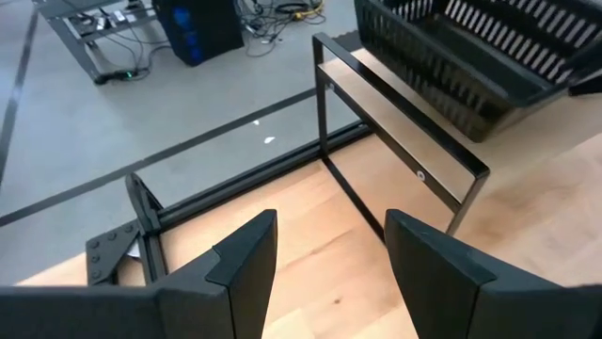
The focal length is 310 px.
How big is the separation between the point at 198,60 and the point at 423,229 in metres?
2.496

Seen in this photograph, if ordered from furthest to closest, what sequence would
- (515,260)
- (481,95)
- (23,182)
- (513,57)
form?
(23,182), (515,260), (513,57), (481,95)

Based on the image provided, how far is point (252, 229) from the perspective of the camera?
0.287 ft

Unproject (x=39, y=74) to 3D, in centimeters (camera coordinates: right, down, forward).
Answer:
(-220.3, -81.3, 250.8)

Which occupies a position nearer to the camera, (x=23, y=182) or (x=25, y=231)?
(x=25, y=231)

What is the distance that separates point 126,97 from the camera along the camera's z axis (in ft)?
7.036

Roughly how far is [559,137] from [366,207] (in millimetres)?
200

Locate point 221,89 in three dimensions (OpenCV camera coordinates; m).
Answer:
(-0.553, -0.558, 2.053)

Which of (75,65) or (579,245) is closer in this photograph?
(579,245)

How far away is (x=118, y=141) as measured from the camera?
6.077 ft

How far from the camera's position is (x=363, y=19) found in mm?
238

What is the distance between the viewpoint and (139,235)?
0.357 meters

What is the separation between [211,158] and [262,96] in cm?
56.3

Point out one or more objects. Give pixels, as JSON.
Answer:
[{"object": "low light-wood shelf", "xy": [400, 119]}]

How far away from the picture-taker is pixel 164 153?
1.734 metres

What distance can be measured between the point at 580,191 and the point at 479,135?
268 millimetres

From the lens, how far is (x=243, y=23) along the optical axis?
247.7 centimetres

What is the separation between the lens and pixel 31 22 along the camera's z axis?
322.3cm
